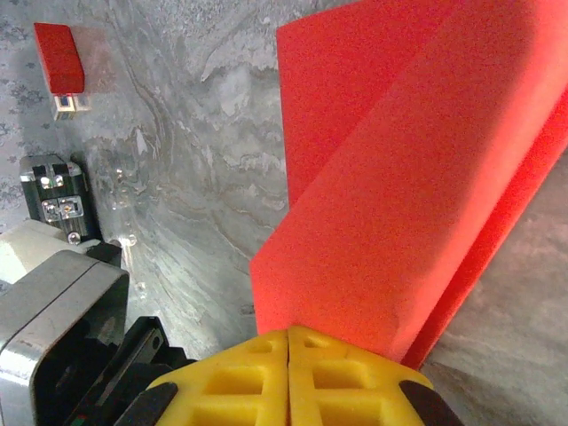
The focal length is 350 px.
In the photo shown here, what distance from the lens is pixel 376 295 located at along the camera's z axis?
0.07 m

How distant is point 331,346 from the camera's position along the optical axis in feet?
0.26

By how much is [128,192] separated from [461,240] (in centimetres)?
28.9

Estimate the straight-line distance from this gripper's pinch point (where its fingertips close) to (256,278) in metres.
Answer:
0.02

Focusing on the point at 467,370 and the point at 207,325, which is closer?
the point at 467,370

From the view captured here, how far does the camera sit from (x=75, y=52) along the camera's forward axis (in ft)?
1.11

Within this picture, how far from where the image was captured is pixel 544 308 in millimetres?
63

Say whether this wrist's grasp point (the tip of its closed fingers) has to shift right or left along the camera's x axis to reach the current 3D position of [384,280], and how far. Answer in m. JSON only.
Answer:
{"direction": "right", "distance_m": 0.020}

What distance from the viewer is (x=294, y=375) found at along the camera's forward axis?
0.217 ft

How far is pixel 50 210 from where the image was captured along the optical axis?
1.367 feet

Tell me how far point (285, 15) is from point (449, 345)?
9.9 centimetres

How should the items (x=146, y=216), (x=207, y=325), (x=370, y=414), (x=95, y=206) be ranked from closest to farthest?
(x=370, y=414) < (x=207, y=325) < (x=146, y=216) < (x=95, y=206)

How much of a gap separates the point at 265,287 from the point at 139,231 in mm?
224

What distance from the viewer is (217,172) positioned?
15.6cm

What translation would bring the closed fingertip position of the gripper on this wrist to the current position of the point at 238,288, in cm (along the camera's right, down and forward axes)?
(-2.3, 0.0, 7.1)

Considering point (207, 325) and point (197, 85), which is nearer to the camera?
point (197, 85)

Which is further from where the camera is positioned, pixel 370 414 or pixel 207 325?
pixel 207 325

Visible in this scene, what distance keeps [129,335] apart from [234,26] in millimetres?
145

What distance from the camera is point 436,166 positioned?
63 millimetres

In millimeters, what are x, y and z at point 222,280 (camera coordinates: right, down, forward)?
(-32, 35, 178)

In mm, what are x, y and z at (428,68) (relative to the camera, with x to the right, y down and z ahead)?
(26, -26, 62)

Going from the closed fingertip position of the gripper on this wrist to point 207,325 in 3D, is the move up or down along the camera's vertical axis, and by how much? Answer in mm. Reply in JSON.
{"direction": "down", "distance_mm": 33}

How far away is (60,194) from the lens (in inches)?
16.53

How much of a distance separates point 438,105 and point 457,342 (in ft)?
0.17

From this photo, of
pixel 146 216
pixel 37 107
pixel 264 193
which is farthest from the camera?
pixel 37 107

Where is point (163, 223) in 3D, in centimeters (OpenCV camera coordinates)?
(-8.3, 0.7, 23.6)

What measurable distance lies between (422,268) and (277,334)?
3.9cm
